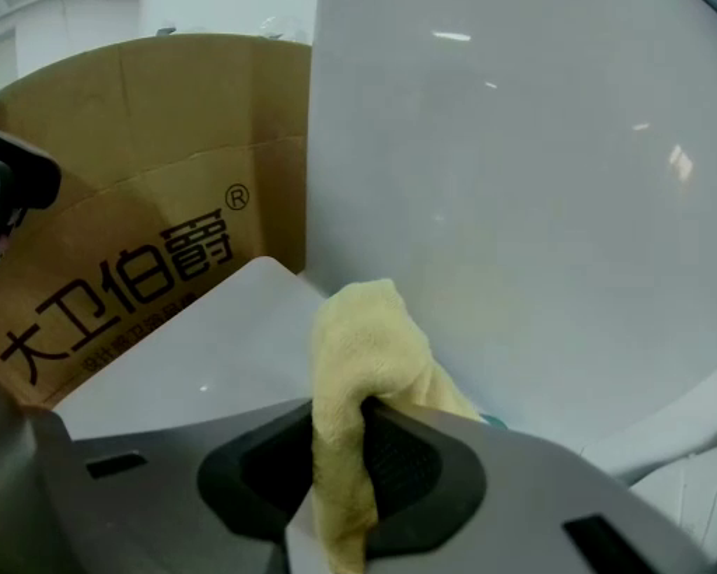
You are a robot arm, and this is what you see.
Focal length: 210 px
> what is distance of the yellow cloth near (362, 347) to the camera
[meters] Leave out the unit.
0.097
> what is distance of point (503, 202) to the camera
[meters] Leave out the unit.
0.092
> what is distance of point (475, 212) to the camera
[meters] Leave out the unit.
0.104
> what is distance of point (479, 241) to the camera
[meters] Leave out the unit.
0.109
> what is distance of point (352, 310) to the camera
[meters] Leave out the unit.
0.109
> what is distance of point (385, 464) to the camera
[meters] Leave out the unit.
0.075
